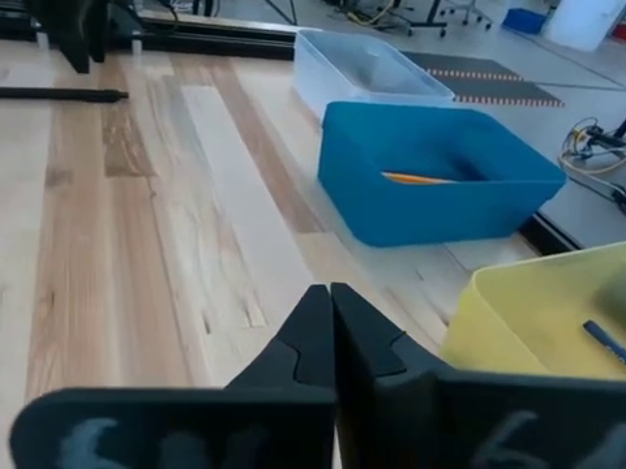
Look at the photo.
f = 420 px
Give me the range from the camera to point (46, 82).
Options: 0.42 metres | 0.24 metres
0.42 metres
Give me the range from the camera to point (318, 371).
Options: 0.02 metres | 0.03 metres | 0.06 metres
0.06 metres
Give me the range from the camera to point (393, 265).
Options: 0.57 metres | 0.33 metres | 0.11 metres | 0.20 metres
0.33 metres
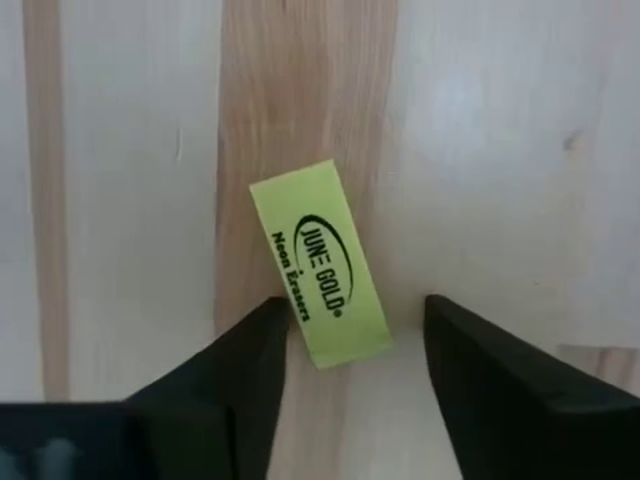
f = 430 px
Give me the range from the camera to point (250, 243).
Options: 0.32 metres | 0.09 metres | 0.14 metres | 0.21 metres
0.09 metres
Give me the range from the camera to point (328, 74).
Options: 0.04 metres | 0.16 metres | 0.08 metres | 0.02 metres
0.08 metres
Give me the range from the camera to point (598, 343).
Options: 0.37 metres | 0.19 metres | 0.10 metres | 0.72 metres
0.10 metres
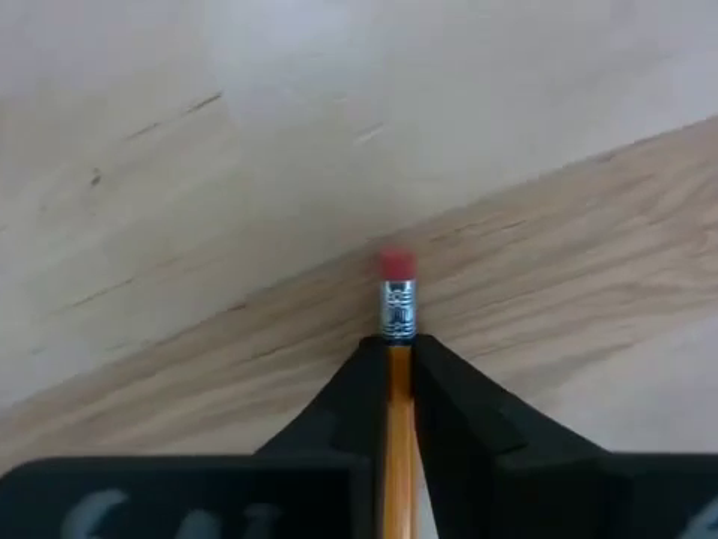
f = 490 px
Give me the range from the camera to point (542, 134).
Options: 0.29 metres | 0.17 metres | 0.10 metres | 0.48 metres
0.10 metres
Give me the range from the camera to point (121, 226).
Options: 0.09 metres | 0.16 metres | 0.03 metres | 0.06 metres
0.09 metres
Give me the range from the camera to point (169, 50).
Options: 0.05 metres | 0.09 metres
0.09 metres
